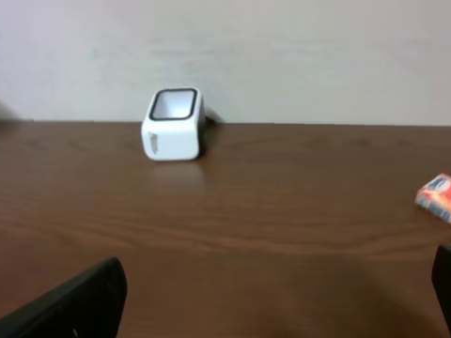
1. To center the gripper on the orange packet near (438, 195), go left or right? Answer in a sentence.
For the orange packet near (438, 195), it's right.
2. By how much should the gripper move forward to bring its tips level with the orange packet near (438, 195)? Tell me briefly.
About 24.0 cm, forward only.
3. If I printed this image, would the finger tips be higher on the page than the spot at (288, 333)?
Yes.
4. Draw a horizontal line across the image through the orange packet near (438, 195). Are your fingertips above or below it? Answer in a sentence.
The fingertips appear below the orange packet near (438, 195) in the image.
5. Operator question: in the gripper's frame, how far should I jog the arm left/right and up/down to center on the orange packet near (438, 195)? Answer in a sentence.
It's 19.4 cm to the right and 10.7 cm down.
